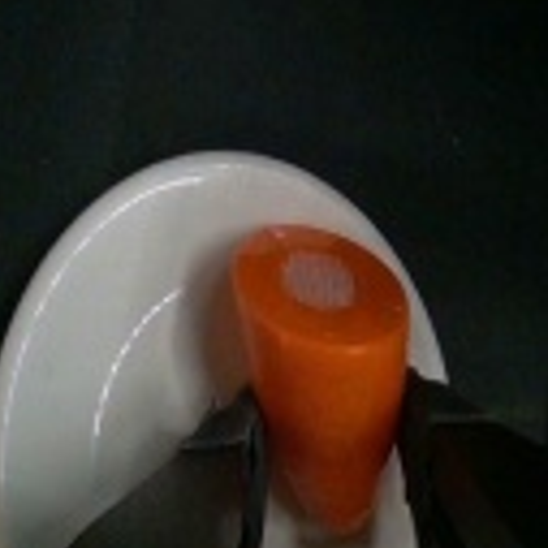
The point at <364, 364> — depth, in centimeters?
Its depth is about 11.8 cm.

The white dish at <114, 368> — depth, in centimeters?
Its depth is about 13.6 cm.

The point at <317, 49> — depth, in centimeters?
Its depth is about 15.9 cm.

The point at <40, 32> — depth, in centimeters?
Its depth is about 14.4 cm.

The point at <528, 381> — depth, in centimeters?
Its depth is about 16.1 cm.

The point at <6, 472> — depth, in centimeters?
Its depth is about 12.5 cm.

camera to the point at <308, 19> distance pls
[centimeters]
Approximately 16.0 cm.

